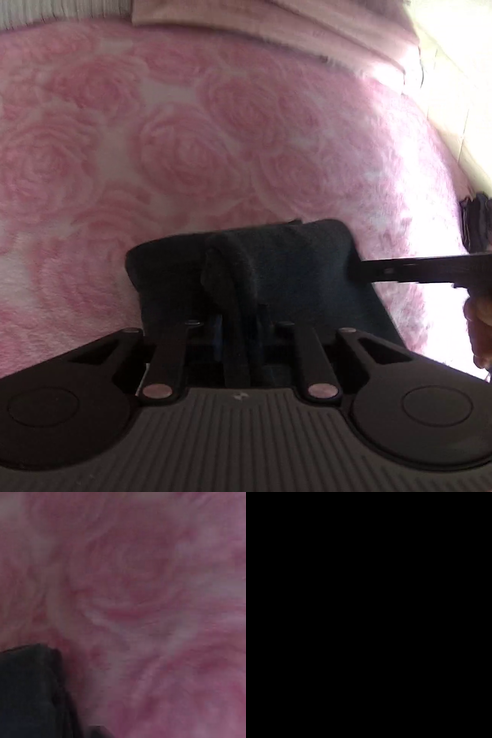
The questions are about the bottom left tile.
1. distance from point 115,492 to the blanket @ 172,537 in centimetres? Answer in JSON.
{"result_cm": 6.5}
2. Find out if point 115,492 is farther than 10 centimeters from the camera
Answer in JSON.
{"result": true}
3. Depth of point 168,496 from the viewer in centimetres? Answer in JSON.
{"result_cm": 22.4}
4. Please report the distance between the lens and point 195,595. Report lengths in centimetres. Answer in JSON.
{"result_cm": 18.8}
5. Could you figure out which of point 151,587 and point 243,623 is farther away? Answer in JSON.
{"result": "point 151,587"}
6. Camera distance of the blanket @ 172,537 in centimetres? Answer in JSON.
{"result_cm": 20.9}
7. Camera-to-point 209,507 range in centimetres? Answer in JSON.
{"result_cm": 20.8}
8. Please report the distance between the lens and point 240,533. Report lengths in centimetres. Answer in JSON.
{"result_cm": 19.2}
